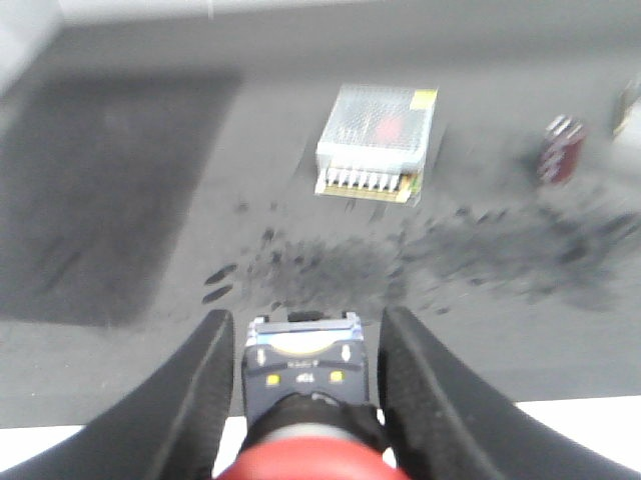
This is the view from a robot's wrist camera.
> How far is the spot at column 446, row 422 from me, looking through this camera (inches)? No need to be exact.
3 inches
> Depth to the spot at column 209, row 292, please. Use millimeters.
394 millimeters
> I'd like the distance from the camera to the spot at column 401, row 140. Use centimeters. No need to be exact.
47 centimeters
